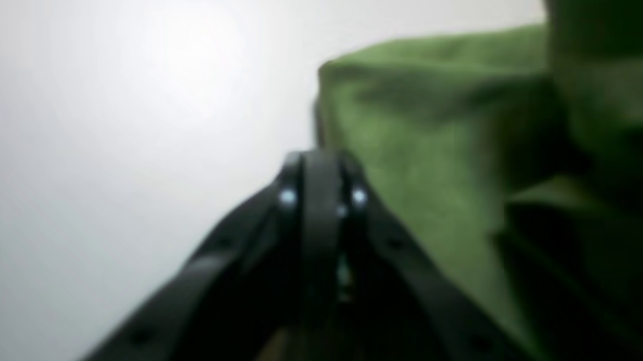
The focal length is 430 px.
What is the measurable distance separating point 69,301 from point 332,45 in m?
0.107

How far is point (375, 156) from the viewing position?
12.7 cm

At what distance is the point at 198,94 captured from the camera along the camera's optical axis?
128 millimetres

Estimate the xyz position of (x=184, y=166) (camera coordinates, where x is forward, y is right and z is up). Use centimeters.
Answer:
(12.1, -3.9, 0.4)

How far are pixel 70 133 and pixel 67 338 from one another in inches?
2.18

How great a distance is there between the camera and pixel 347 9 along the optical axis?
0.477 feet

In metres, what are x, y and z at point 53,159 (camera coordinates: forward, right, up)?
(0.115, -0.073, 0.006)

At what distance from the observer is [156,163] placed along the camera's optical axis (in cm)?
12.0

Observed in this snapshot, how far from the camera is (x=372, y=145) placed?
0.127 metres

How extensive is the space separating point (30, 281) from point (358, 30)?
12.1 cm

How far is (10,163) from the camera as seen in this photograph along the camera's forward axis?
11.3 centimetres

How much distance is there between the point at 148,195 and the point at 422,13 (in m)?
0.109

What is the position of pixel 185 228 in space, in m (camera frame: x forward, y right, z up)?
(0.116, -0.037, -0.013)

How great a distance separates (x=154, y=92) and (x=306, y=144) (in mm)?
47

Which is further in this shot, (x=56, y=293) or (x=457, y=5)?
(x=457, y=5)

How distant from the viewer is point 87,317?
106mm

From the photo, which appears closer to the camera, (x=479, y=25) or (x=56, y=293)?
(x=56, y=293)

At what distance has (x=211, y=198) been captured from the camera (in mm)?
120

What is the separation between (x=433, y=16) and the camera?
15.3 cm
